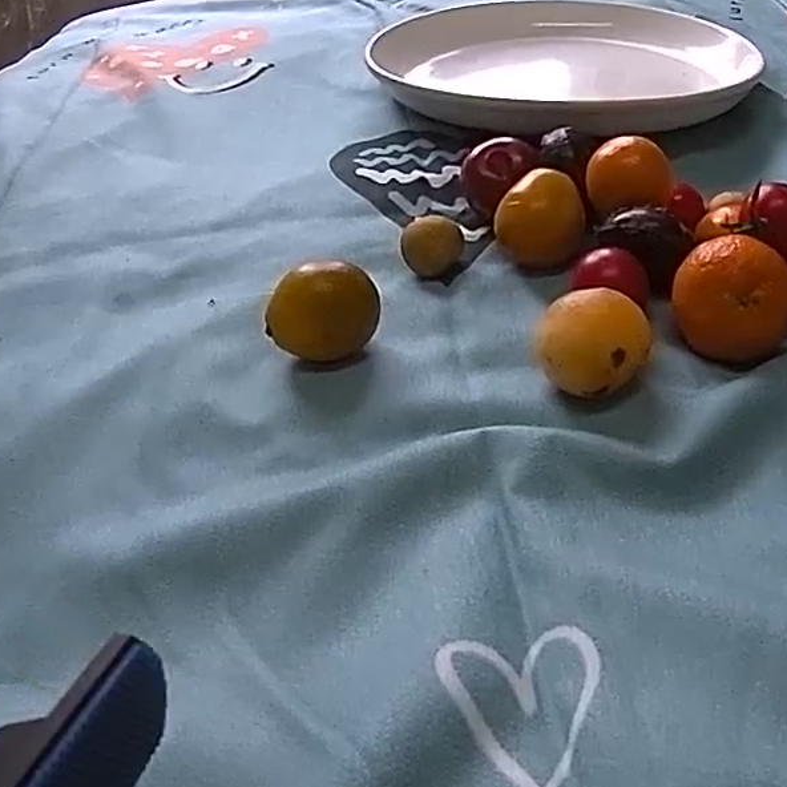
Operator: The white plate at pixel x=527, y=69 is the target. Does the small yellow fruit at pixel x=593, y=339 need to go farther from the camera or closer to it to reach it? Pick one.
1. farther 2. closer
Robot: 1. farther
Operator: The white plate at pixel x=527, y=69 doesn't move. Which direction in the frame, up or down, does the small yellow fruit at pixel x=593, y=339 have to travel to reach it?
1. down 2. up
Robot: 2. up
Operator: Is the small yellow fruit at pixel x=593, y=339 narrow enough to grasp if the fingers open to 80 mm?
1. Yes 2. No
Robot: 1. Yes
